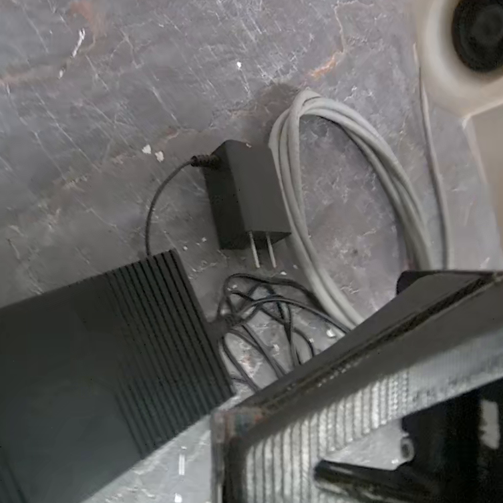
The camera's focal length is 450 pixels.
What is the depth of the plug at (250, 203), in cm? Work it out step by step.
True size ≈ 3.9 cm
Edges: (211, 213), (281, 197)
Apparent size = √((281 − 211)² + (213 − 197)²) = 72 px
Distance from the camera = focal length × true size / apparent size = 450 × 3.9 / 72 = 24.4 cm
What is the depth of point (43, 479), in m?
0.14
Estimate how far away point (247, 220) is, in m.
0.23
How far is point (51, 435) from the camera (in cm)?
14.4
